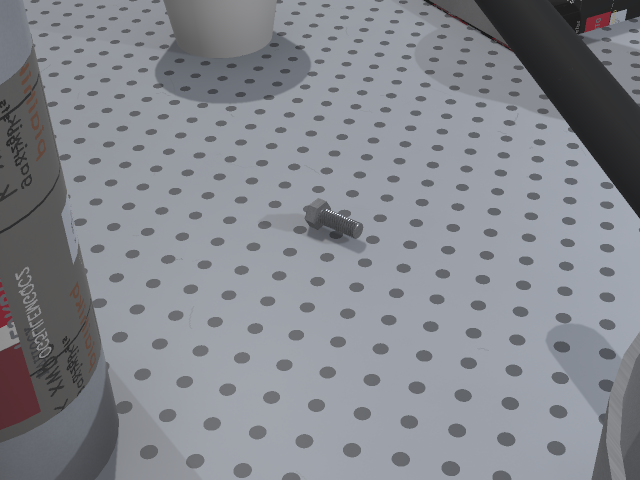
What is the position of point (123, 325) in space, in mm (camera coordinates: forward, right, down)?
(372, -82, 36)

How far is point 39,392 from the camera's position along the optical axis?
0.889 feet

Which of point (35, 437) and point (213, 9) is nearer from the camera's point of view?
point (35, 437)

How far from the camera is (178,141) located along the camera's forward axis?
19.31 inches

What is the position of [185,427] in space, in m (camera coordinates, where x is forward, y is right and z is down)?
(0.327, -0.049, 0.069)

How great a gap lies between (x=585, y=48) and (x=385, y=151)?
0.571ft

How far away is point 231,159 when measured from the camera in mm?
474

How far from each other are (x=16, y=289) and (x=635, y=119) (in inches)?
7.79

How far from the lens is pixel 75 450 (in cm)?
29.4

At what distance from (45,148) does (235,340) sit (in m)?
0.141

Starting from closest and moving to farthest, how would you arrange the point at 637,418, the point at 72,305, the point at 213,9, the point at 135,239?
1. the point at 637,418
2. the point at 72,305
3. the point at 135,239
4. the point at 213,9

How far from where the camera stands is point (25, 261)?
24.7 centimetres

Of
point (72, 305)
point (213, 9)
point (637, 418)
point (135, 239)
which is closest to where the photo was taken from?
point (637, 418)

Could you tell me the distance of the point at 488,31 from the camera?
0.590 m

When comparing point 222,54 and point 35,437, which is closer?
point 35,437

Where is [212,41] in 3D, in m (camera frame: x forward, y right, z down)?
(0.563, -0.068, -0.125)

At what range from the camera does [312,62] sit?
565 mm

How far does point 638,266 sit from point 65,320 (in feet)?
0.829

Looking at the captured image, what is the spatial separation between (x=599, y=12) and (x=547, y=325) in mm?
304

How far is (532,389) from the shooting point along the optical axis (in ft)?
1.113

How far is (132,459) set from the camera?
1.037ft

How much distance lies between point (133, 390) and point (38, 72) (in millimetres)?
143

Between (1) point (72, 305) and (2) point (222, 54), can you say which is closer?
(1) point (72, 305)
